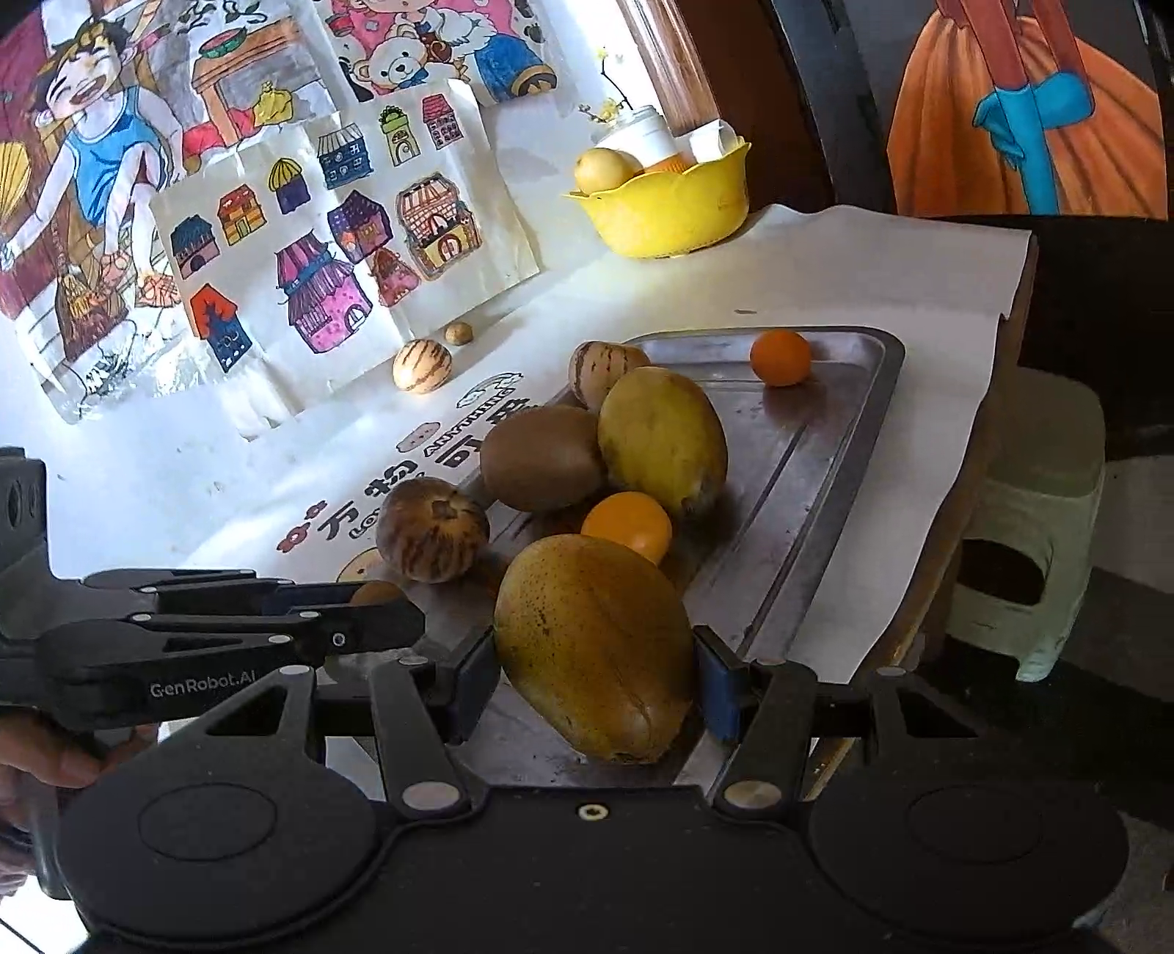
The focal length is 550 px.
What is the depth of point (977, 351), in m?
0.230
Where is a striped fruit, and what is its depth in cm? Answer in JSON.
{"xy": [422, 365], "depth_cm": 44.5}
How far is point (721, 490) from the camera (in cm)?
21.2
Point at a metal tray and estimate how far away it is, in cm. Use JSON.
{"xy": [748, 571], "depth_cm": 19.1}
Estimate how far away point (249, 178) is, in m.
0.345
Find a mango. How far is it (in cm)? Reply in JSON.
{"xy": [593, 637], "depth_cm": 11.4}
